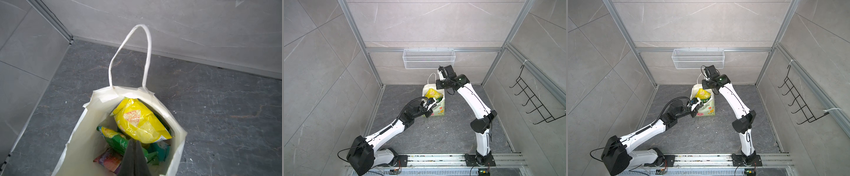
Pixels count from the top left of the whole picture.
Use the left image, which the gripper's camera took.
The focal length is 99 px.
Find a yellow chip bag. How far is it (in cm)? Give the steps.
Location: (137, 121)
Opposite edges: (118, 105), (159, 140)
Span in pixels = √((159 − 118)² + (140 − 105)²) = 54 px
Real span ≈ 12.2 cm
Distance from the camera = focal length × real span ÷ span in pixels = 99 × 12.2 ÷ 54 = 22.4 cm
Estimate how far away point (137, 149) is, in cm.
7.5
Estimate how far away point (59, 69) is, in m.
0.54
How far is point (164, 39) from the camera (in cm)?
40.7
